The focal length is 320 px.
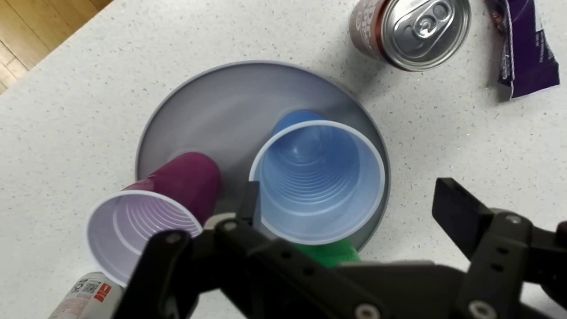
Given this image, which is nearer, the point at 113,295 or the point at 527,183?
the point at 527,183

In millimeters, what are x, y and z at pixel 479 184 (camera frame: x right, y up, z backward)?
(212, -31, -354)

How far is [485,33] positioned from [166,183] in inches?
12.12

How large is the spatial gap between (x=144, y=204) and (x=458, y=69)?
321 mm

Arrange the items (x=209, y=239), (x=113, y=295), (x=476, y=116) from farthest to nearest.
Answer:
(x=113, y=295), (x=476, y=116), (x=209, y=239)

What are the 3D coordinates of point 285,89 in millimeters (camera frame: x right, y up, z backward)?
(-1, 64, -311)

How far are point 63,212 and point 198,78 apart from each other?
23.2cm

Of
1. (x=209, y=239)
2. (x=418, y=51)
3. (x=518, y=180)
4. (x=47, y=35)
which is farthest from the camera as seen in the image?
(x=47, y=35)

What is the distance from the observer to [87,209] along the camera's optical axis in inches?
14.51

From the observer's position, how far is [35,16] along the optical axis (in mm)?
1098

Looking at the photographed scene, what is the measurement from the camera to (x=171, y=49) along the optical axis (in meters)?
0.302

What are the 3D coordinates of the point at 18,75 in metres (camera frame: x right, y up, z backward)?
(-0.978, 0.295, -1.182)

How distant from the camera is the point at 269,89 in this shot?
1.021 ft

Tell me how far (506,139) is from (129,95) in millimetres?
385

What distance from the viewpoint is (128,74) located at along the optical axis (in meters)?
0.311

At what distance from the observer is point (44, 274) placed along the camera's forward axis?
40.4cm

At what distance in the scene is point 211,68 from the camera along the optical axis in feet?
0.957

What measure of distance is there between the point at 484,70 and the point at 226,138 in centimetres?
25.9

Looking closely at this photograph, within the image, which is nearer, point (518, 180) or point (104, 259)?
point (104, 259)

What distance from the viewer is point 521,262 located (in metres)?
0.085

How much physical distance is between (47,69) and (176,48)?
0.128 meters

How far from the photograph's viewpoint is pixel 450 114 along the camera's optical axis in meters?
0.325

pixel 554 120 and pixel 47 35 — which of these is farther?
pixel 47 35
